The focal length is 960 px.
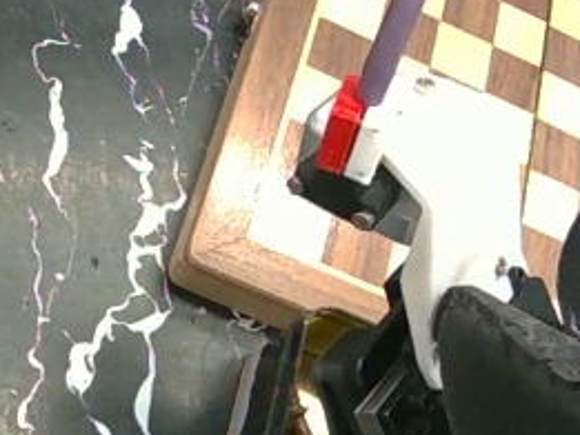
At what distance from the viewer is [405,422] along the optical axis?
0.243 metres

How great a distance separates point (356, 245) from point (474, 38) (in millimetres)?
141

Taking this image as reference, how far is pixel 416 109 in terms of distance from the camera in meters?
0.248

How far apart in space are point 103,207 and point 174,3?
0.380 ft

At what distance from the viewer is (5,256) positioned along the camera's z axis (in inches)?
14.75

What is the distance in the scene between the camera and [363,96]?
0.233 meters

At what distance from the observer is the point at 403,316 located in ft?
0.855

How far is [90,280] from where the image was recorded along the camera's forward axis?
1.264 feet

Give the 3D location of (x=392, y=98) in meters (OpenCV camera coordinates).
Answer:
(0.025, -0.030, 0.246)

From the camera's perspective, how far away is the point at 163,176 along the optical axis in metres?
0.418

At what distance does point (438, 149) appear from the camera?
242mm

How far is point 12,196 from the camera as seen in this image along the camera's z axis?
1.264 ft

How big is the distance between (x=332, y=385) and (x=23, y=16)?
0.818ft

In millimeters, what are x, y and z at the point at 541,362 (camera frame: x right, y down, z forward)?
(28, 17, 115)

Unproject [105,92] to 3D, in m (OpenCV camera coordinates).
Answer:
(-0.083, -0.056, 0.422)
